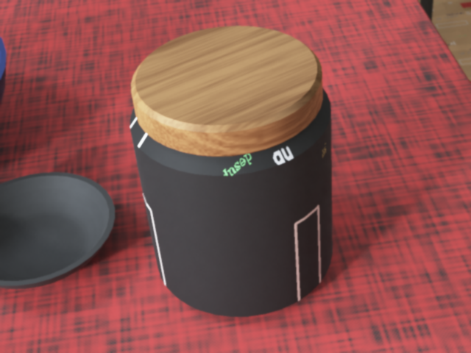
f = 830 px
- viewer distance to the surface at column 270, row 309 (centimetres): 37.1
- lens-to-bowl located at column 50, row 227 distance (centimetres): 43.2
- Euclidean the bowl located at column 50, row 227–the jar located at column 235, row 168 (centimetres): 15.0
- the surface at column 335, row 99/the surface at column 202, row 76 farther from lens: surface at column 335, row 99
- the jar located at column 235, row 168 camera distance (centimetres): 32.0
- the surface at column 18, row 261 camera range (centimetres): 41.4
